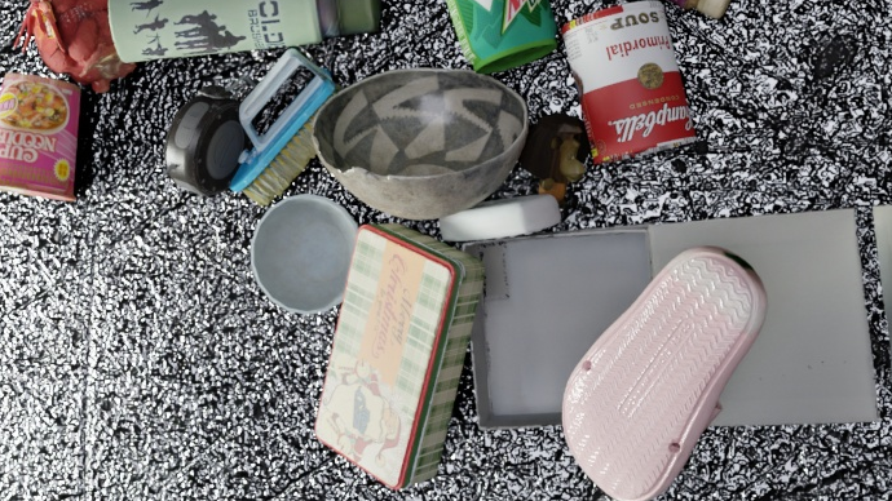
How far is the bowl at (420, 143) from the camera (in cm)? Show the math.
Opposite edges: (314, 138), (527, 138)
True size across the line of sight ~ 17.9 cm
Size in pixels = 527 - 314 = 213 px
Focal length ~ 1190 px
Distance from the camera = focal length * true size / size in pixels = 1190 * 17.9 / 213 = 100.0 cm
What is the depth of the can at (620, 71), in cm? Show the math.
Opposite edges: (609, 8), (647, 153)
True size across the line of sight ~ 12.4 cm
Size in pixels = sqrt((647 - 609)**2 + (153 - 8)**2) = 150 px
Distance from the camera = focal length * true size / size in pixels = 1190 * 12.4 / 150 = 98.4 cm
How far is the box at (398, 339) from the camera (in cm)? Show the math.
Opposite edges: (426, 235), (367, 474)
True size across the line of sight ~ 20.9 cm
Size in pixels = sqrt((426 - 367)**2 + (474 - 235)**2) = 246 px
Distance from the camera = focal length * true size / size in pixels = 1190 * 20.9 / 246 = 101.1 cm
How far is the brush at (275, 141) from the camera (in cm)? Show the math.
Opposite edges: (302, 51), (251, 200)
True size across the line of sight ~ 14.0 cm
Size in pixels = sqrt((302 - 251)**2 + (200 - 51)**2) = 157 px
Distance from the camera = focal length * true size / size in pixels = 1190 * 14.0 / 157 = 106.1 cm
